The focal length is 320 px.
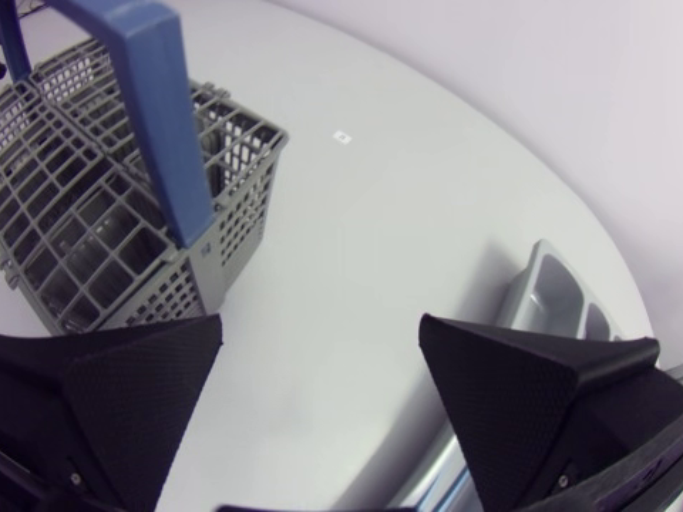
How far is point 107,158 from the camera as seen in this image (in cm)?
11.9

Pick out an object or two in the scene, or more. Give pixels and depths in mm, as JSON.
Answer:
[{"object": "basket", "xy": [108, 214], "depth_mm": 109}, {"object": "silver-grey compartmented drawer organiser", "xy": [551, 290], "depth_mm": 300}]

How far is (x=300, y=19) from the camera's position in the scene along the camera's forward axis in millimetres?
471

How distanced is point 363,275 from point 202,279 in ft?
0.495

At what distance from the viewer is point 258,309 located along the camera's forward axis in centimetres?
23.4

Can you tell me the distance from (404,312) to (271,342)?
114 millimetres

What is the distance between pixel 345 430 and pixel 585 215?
0.528 m

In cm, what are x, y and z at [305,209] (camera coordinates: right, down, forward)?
(-3.2, -4.1, 28.5)

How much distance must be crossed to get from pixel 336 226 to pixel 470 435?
23.0 centimetres

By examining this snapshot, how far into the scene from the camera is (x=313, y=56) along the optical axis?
0.413m

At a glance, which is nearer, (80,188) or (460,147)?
(80,188)

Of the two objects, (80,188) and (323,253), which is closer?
(80,188)

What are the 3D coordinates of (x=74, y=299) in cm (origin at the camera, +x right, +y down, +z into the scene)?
(-10.2, 1.8, 9.3)

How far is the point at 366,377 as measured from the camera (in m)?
0.234

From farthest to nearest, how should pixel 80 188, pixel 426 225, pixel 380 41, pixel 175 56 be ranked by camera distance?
pixel 380 41
pixel 426 225
pixel 80 188
pixel 175 56

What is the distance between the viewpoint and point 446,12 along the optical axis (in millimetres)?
388

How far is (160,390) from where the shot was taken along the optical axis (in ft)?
0.200

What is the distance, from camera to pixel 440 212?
333 millimetres
